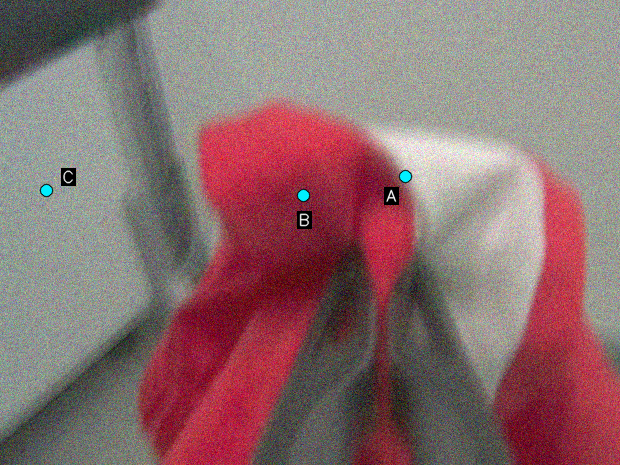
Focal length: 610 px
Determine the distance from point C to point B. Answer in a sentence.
The distance of point C from point B is about 65.2 cm.
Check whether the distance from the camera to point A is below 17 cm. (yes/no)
Yes.
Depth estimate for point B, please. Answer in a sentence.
Measured from the camera, point B is 10.5 cm away.
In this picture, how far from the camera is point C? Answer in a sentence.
As far as I can tell, point C is 68.9 cm from the camera.
